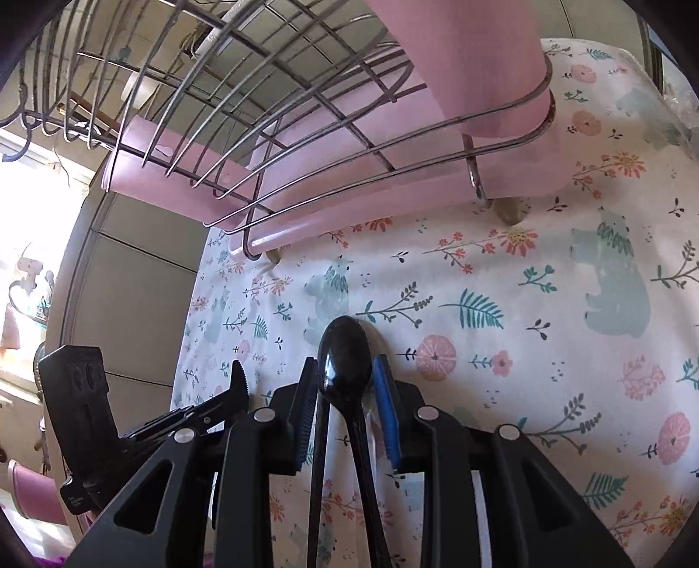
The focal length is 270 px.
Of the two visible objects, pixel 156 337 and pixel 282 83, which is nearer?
pixel 156 337

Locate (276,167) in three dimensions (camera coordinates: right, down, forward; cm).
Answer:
(-6.1, -11.0, 20.5)

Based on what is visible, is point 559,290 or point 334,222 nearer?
point 559,290

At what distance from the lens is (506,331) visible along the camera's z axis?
10.4cm

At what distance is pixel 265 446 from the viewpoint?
6.9cm

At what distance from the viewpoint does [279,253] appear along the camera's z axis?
0.232 m

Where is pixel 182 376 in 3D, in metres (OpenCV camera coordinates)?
(-0.208, 0.100, 0.283)

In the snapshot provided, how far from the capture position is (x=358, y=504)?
115 mm

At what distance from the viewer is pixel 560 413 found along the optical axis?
7.6 centimetres

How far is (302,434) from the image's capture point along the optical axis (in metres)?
0.079

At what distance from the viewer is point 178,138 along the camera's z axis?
0.476 feet

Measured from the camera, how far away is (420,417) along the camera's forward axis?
0.077 meters

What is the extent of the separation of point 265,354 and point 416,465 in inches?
6.16

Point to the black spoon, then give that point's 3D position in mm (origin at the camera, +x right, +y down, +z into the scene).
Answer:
(344, 354), at (-2, 29, 136)

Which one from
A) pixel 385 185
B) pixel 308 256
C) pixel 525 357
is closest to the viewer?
pixel 525 357

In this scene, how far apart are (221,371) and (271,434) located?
191mm

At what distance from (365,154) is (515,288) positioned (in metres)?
0.092

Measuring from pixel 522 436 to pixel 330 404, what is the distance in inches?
4.12
